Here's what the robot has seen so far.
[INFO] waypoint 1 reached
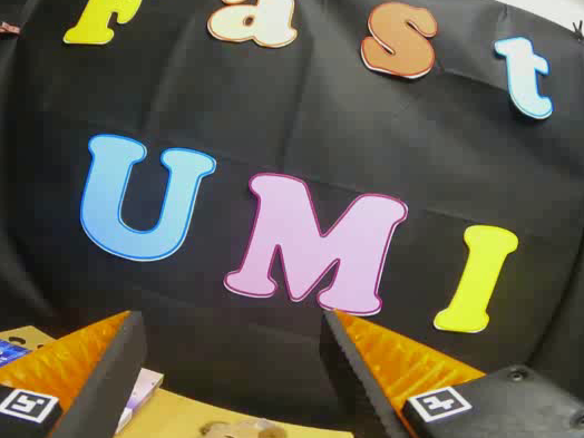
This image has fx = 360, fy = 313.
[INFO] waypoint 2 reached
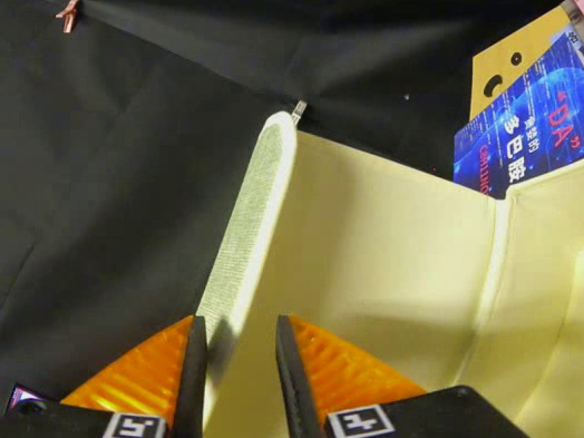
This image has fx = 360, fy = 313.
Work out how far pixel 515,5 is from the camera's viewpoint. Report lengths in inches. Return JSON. {"answer_in": 17.4}
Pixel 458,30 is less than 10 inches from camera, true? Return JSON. {"answer": false}
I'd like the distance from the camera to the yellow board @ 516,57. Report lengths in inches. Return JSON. {"answer_in": 17.8}
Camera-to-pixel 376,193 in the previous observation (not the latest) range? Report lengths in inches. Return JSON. {"answer_in": 31.5}
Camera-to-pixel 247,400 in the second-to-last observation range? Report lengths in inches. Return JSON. {"answer_in": 30.9}
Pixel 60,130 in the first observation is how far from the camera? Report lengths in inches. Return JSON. {"answer_in": 32.1}
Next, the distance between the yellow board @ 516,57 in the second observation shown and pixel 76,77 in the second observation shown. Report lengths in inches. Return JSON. {"answer_in": 38.8}
